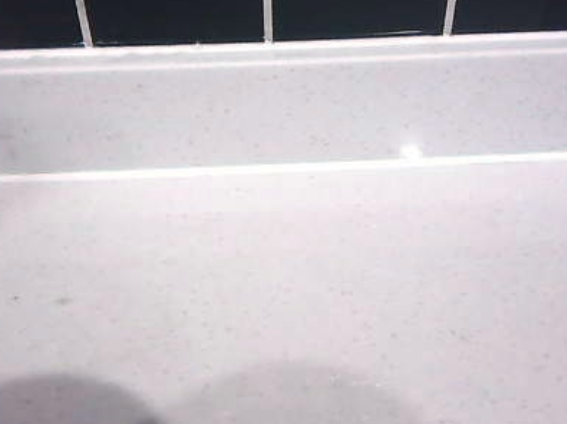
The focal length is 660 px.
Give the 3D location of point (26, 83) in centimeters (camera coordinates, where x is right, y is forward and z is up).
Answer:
(-10.8, 28.1, 5.4)

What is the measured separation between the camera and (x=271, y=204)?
0.29 metres

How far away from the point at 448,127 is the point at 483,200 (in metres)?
0.04

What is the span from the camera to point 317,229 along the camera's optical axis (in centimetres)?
27.4

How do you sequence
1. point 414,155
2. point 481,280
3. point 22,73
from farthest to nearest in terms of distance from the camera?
point 414,155, point 22,73, point 481,280

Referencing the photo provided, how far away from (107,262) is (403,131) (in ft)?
0.47

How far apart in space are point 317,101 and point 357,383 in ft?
0.44

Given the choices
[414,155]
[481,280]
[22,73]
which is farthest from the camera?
[414,155]

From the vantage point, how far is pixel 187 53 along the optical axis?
286 mm

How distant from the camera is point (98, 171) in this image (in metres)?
0.31

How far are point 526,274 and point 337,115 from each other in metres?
0.10

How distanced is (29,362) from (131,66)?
0.13 metres

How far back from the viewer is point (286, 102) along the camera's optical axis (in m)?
0.29

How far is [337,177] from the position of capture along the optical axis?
0.30 m

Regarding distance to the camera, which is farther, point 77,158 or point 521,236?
point 77,158

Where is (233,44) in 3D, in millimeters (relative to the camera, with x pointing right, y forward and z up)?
(-22, 291, 73)

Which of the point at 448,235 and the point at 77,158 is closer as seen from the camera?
the point at 448,235

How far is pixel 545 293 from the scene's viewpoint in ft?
0.79

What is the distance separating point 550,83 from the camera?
0.29 meters

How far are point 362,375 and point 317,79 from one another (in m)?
0.13

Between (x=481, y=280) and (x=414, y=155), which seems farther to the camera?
(x=414, y=155)

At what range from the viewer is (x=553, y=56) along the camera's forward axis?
286 millimetres

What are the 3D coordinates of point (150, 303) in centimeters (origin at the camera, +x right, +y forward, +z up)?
(-4.8, 23.9, -3.3)
